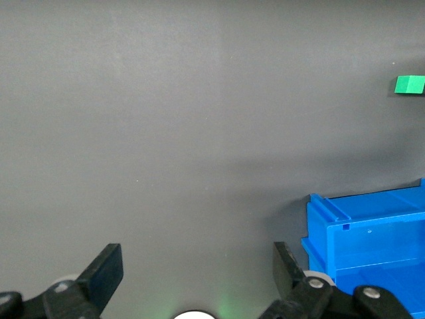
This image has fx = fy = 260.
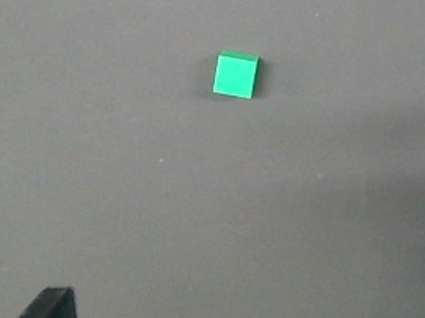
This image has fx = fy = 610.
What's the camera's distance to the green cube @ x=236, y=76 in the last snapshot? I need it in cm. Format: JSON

{"value_cm": 55.5}

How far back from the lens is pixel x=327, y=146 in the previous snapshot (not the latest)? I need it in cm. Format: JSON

{"value_cm": 58.5}

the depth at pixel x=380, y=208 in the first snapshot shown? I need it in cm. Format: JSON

{"value_cm": 52.3}

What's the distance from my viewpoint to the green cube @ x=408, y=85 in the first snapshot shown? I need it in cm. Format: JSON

{"value_cm": 53.2}

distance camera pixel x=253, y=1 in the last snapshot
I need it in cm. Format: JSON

{"value_cm": 56.4}

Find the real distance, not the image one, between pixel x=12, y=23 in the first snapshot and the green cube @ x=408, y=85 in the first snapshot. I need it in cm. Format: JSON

{"value_cm": 80.8}

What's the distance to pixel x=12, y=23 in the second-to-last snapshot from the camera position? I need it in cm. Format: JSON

{"value_cm": 50.1}

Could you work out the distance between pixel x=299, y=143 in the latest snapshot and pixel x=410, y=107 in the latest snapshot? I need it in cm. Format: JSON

{"value_cm": 11.5}

